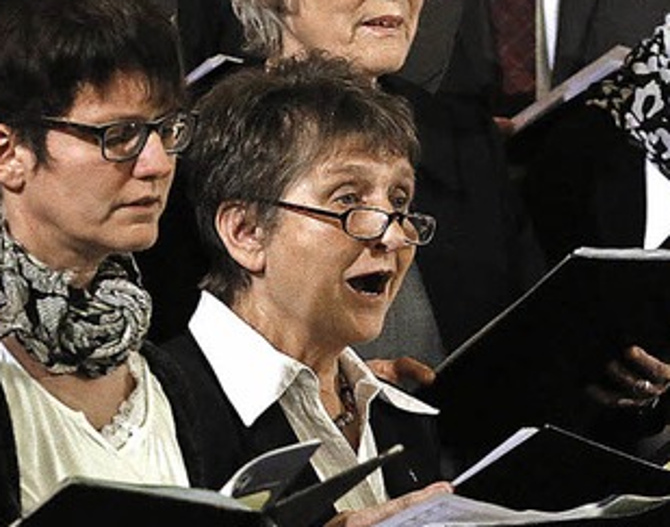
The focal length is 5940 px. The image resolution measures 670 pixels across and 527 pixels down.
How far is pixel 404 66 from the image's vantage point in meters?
8.66

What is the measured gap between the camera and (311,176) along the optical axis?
277 inches

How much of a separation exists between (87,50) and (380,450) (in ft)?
2.64

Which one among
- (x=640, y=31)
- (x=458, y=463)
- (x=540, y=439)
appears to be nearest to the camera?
(x=540, y=439)

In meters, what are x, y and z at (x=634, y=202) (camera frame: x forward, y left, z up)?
(8.50, -0.43, 0.09)

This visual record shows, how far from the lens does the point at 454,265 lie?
8125 mm

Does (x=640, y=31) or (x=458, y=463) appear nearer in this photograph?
(x=458, y=463)

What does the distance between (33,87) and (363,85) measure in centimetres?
87

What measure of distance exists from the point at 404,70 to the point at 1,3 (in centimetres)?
218

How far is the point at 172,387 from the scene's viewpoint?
668 centimetres

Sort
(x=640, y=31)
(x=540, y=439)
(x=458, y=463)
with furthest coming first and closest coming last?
1. (x=640, y=31)
2. (x=458, y=463)
3. (x=540, y=439)

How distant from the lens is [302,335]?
6.95 metres

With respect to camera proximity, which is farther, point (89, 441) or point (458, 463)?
point (458, 463)

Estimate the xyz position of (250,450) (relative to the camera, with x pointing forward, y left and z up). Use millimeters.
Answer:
(6737, 96, -211)

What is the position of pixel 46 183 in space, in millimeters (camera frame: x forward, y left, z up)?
(6389, 310, 86)

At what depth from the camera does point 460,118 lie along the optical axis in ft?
27.1

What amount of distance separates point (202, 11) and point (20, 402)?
115 inches

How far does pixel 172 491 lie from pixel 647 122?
3.54 m

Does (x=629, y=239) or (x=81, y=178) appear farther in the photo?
(x=629, y=239)

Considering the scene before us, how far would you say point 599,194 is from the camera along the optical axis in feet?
27.9

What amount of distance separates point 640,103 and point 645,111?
3cm

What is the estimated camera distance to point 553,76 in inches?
384

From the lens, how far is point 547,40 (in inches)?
387
